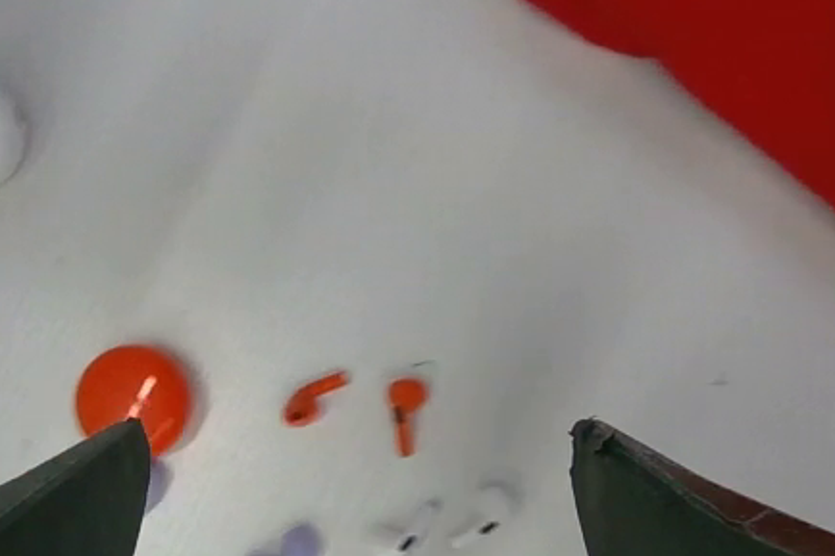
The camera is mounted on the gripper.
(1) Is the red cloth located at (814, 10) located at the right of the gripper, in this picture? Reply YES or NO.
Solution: YES
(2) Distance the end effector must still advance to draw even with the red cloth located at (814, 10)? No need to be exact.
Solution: 18 centimetres
